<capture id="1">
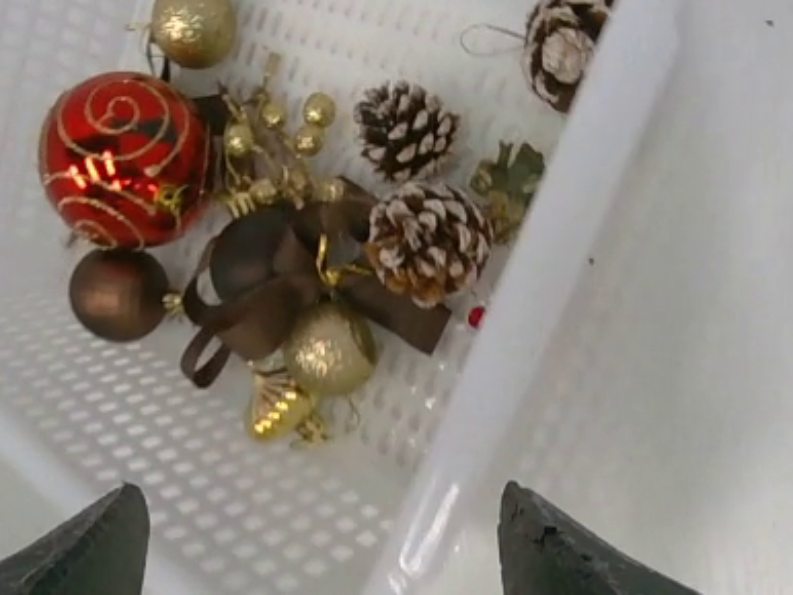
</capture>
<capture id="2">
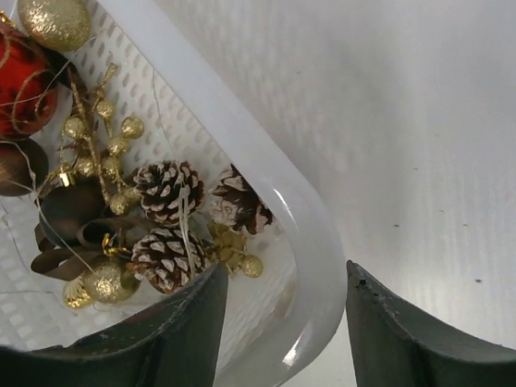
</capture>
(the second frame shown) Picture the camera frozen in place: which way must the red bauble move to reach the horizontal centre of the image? right
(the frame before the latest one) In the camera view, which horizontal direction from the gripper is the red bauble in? left
